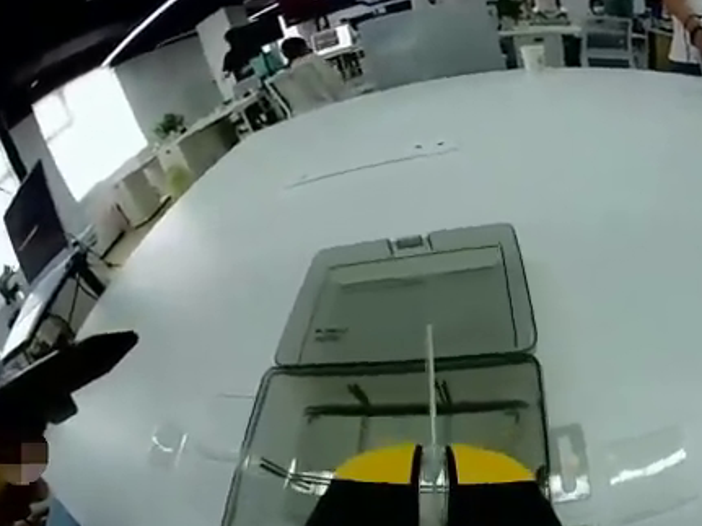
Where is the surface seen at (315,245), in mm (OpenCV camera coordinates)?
(-42, -21, 400)

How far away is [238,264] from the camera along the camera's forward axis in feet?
1.445

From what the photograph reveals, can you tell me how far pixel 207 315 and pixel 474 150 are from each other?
0.412 m

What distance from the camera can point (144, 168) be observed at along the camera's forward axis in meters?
3.976

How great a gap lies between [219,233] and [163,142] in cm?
427.9

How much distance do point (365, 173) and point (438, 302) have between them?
316 mm

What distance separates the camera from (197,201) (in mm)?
785

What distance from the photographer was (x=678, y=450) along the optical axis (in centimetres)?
10.3

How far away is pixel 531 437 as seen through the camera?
6.16 inches

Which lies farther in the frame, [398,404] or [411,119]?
[411,119]

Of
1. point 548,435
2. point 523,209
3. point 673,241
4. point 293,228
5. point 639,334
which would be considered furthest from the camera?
point 293,228

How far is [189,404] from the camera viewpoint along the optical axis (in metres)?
0.283

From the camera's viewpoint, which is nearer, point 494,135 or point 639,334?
point 639,334

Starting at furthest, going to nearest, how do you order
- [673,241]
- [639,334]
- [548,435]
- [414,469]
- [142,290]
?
[142,290], [673,241], [639,334], [548,435], [414,469]

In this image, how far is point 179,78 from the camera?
478.4cm

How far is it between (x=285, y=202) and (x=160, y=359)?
11.67 inches

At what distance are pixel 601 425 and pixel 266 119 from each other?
4.493 meters

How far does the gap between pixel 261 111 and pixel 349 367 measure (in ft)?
14.437

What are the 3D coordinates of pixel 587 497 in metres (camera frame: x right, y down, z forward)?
(0.117, 0.123, 0.116)

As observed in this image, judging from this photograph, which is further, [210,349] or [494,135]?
[494,135]

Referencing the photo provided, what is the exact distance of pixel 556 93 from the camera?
1.891 ft

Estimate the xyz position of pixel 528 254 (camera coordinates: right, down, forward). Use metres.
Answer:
(0.150, -0.009, 0.266)

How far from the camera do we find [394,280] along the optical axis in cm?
27.3
